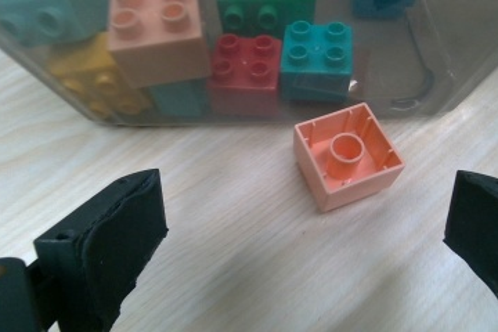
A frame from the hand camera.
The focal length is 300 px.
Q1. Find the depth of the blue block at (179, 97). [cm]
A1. Approx. 12.5 cm

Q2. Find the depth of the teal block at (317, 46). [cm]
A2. Approx. 9.9 cm

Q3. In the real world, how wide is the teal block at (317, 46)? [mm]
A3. Approx. 25 mm

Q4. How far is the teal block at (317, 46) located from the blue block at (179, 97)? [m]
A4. Approx. 0.061 m

